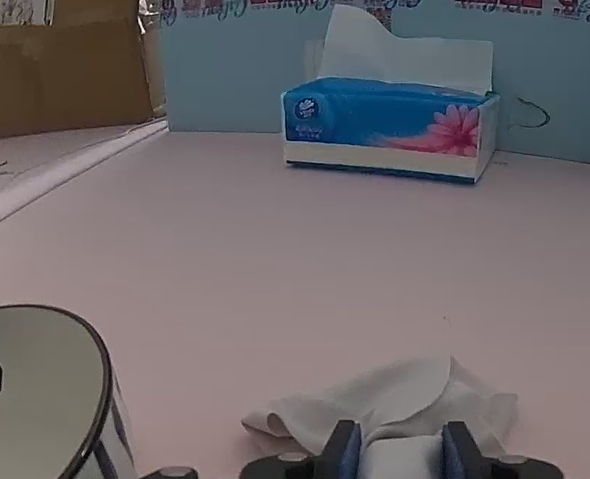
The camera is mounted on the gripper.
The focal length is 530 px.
the point at (551, 385) depth value	189mm
the point at (207, 130) or the point at (461, 12) farther away	the point at (207, 130)
3D dist the point at (328, 182) to the point at (543, 303)	209mm
the point at (543, 303)-the point at (71, 222) closer to camera	the point at (543, 303)
the point at (14, 243) distance from lens	377mm
the point at (328, 182) z-depth	413mm
